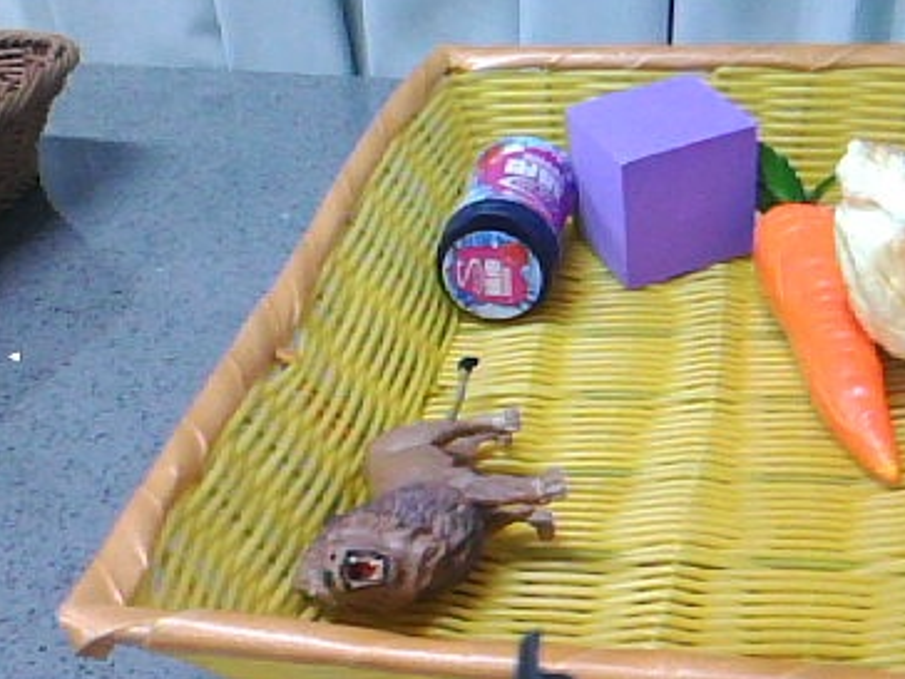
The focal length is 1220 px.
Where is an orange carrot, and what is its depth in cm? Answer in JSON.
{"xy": [829, 332], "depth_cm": 43.6}
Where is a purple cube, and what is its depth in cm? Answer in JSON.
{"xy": [662, 175], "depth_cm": 48.0}
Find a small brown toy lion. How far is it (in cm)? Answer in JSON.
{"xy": [428, 516], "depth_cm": 34.4}
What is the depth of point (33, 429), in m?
0.466
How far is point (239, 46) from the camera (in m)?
0.764
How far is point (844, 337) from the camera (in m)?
0.431
